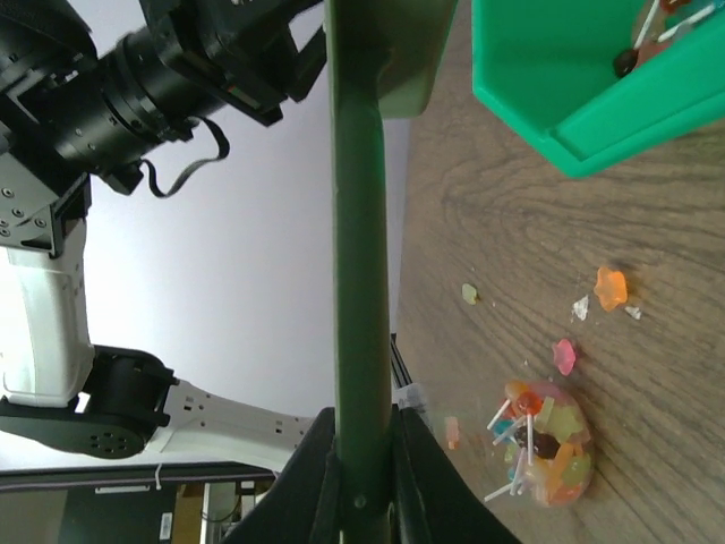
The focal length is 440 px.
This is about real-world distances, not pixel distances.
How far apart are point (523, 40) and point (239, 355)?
749 mm

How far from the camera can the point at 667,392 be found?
192 millimetres

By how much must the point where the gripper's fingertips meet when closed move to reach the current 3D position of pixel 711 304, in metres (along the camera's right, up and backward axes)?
(0.136, 0.022, -0.076)

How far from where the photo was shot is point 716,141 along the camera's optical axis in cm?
17.0

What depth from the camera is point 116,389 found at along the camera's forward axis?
0.430 meters

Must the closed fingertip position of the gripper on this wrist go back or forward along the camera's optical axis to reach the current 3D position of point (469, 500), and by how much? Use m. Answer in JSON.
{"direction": "back", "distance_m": 0.037}

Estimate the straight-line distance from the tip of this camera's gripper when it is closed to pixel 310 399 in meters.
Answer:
0.829

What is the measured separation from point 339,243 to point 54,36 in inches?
9.81

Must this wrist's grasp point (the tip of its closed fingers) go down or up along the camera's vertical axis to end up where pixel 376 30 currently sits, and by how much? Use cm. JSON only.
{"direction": "up", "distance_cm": 8.2}

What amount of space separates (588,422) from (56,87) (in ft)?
1.187

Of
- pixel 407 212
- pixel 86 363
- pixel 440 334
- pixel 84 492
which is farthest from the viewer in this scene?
pixel 84 492

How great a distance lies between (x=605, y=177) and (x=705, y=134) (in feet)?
0.199

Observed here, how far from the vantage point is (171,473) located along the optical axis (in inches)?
34.40

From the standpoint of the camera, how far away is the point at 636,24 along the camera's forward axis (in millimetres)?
202

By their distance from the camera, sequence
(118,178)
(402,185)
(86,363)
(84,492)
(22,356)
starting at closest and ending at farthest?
(118,178), (22,356), (86,363), (402,185), (84,492)

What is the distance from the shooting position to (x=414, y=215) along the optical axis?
67.1 cm

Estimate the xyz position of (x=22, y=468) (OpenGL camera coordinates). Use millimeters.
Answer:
(-666, -388, -862)

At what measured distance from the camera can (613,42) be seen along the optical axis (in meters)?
0.206

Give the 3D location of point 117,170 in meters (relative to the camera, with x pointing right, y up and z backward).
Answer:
(-0.161, 0.067, -0.290)

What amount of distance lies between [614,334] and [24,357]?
0.439 m

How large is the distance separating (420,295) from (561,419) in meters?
0.386

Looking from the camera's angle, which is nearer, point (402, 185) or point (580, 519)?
point (580, 519)

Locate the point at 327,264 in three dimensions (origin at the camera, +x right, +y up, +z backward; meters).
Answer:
(-0.059, 0.013, -0.809)

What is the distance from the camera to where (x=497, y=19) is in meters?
0.204

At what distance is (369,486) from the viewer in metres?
0.070

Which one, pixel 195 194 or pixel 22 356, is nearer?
pixel 22 356

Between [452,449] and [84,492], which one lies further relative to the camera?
[84,492]
